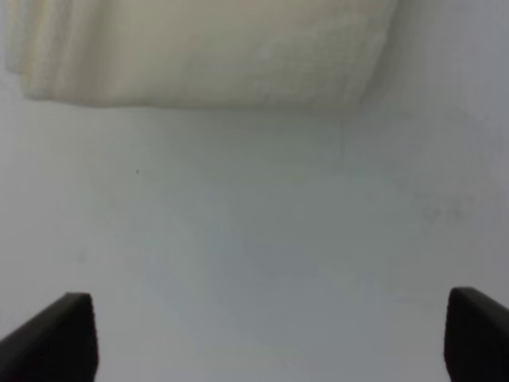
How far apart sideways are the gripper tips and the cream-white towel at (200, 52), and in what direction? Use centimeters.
Left: 1.6 cm
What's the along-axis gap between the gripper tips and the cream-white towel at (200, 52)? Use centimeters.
About 3.0 cm
